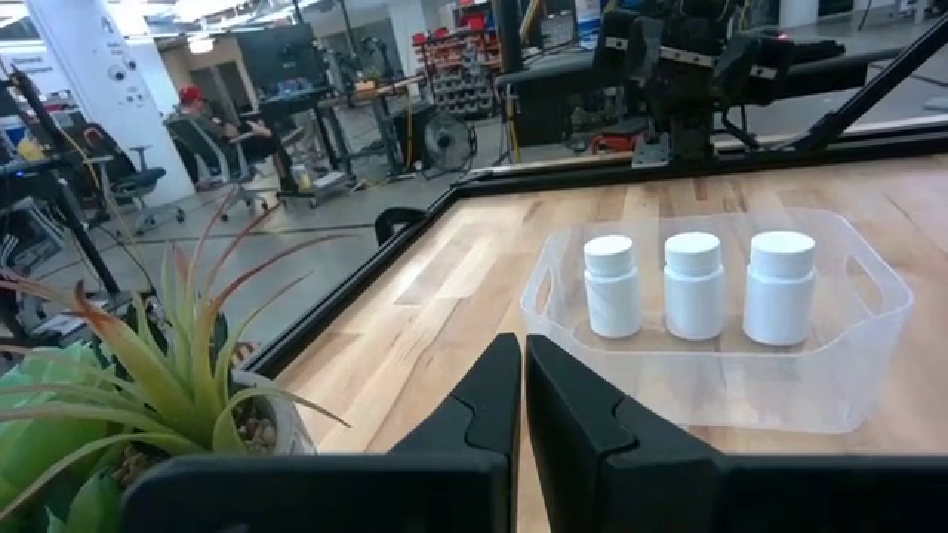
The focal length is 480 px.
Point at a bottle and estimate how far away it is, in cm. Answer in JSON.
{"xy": [692, 249], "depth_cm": 31.9}
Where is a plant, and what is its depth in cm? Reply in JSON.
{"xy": [169, 404], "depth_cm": 13.7}
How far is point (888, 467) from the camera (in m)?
0.035
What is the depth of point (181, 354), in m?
0.142
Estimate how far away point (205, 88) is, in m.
3.938
